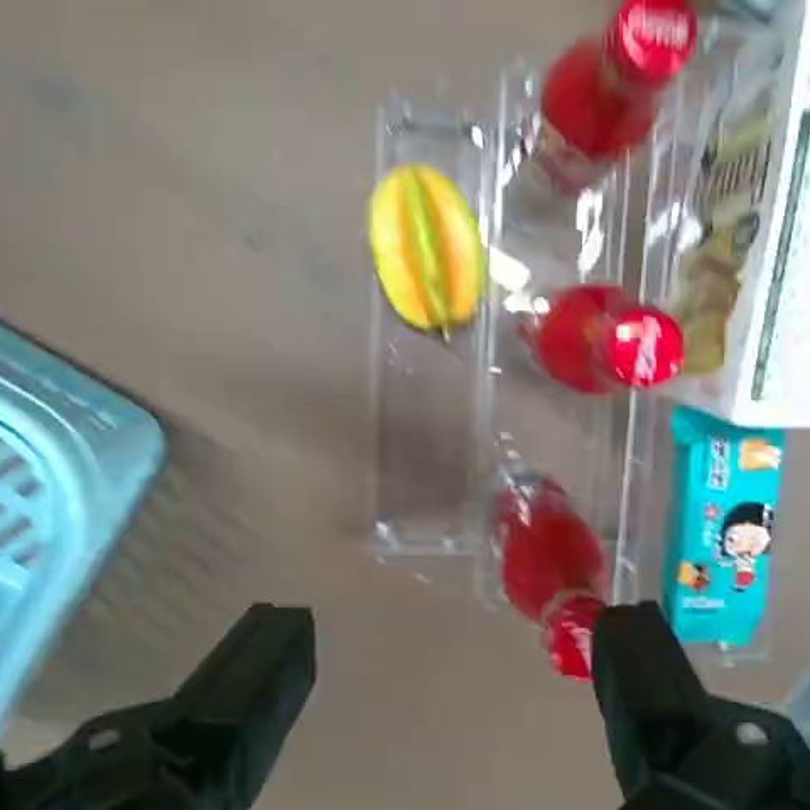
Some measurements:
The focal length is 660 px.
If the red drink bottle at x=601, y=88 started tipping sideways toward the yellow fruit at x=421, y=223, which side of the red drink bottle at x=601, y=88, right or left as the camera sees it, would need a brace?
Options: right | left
left

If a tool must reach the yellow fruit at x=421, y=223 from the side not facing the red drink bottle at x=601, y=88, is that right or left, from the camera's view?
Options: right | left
left

